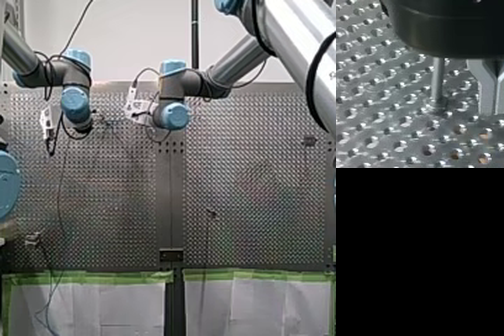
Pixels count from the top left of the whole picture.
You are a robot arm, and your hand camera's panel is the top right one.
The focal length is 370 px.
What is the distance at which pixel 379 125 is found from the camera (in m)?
0.277

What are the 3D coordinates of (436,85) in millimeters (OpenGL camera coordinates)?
(12, -1, -264)

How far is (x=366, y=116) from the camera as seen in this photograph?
11.07 inches

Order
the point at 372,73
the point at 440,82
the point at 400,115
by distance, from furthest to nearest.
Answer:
1. the point at 372,73
2. the point at 400,115
3. the point at 440,82

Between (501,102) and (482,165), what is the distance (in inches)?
4.34

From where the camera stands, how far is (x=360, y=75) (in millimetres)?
301

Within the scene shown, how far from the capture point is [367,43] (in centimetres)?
31.9

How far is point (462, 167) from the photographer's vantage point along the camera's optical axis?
259 mm

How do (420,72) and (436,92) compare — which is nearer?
(436,92)

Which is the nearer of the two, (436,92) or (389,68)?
(436,92)

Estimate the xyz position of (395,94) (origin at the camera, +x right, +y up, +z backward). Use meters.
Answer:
(-0.018, -0.008, -0.292)

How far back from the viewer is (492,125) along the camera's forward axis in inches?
10.89

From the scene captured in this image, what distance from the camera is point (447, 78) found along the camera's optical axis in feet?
0.986

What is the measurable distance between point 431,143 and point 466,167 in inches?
1.17

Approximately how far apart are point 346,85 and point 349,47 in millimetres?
39

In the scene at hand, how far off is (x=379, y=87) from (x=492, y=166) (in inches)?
4.12

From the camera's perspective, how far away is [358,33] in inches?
12.79
